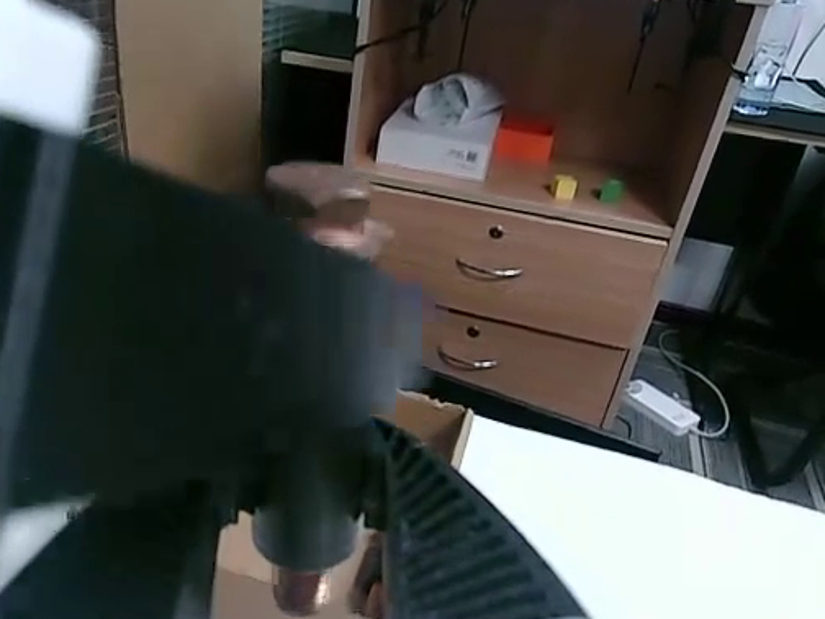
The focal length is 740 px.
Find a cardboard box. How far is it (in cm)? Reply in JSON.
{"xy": [457, 151], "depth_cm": 108.0}
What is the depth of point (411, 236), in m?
1.080
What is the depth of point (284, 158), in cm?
155.6
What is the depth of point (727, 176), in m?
1.381
